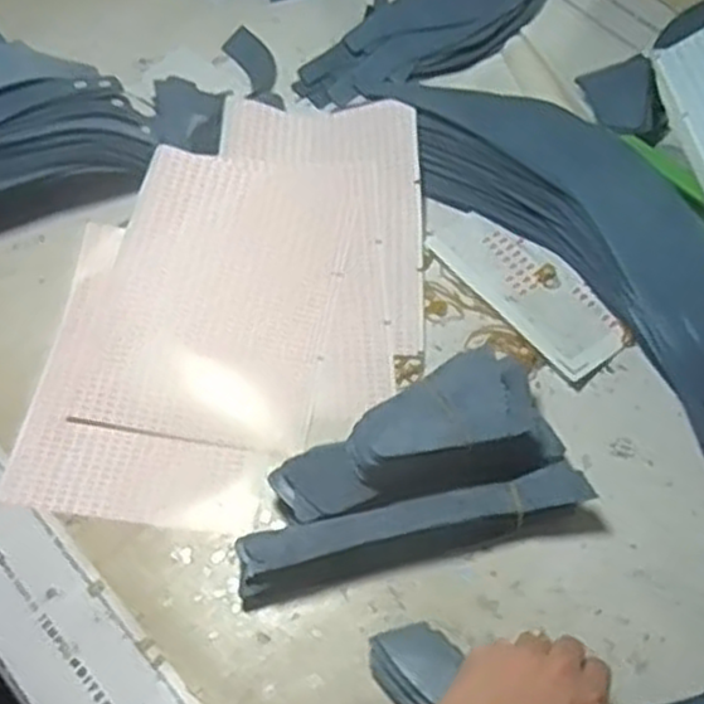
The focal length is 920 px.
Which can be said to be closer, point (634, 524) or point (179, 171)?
point (634, 524)

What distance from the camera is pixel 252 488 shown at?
1.846 feet

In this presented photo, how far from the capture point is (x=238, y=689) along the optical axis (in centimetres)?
50.2

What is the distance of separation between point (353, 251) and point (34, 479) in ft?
0.839

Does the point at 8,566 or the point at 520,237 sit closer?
the point at 8,566

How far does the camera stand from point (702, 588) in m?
0.530

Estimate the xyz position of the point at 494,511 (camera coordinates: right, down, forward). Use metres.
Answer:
(0.082, 0.092, 0.527)

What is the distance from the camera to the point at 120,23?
0.753m

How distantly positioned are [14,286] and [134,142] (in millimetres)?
128

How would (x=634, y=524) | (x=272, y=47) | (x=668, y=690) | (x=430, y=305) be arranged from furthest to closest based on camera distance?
(x=272, y=47)
(x=430, y=305)
(x=634, y=524)
(x=668, y=690)

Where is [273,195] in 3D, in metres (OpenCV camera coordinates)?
(-0.055, -0.111, 0.654)

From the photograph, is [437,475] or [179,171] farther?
[179,171]

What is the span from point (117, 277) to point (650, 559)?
381 millimetres

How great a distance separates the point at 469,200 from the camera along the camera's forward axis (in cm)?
66.1

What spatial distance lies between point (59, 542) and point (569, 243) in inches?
15.04

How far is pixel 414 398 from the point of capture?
1.737 feet

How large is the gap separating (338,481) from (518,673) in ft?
0.508

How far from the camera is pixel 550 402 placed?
0.593 meters

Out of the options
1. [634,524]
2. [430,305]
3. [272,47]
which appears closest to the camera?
[634,524]

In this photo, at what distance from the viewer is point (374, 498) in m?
0.533

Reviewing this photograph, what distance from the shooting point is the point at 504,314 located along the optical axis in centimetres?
61.6

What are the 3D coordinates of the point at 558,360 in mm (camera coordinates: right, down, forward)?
(135, 6, 599)

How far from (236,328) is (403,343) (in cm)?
11.1
